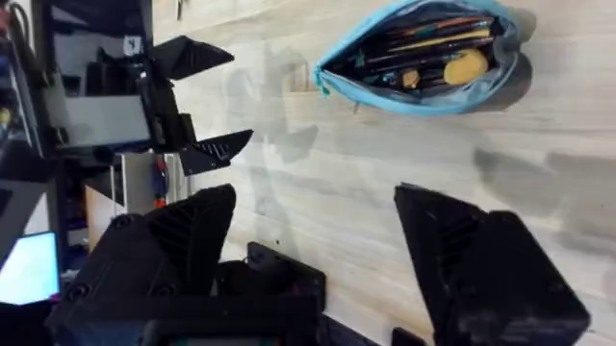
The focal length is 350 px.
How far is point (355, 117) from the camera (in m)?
0.496
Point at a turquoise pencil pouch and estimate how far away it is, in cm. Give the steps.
Position in the image: (388, 96)
Edges: (322, 58), (518, 58)
Size in the image = 518 - 322 = 196 px
Real size: about 19.4 cm
Distance from the camera = focal length * real size / size in the image = 350 * 19.4 / 196 = 34.6 cm
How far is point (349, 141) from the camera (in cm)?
50.7
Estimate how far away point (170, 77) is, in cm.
46.3
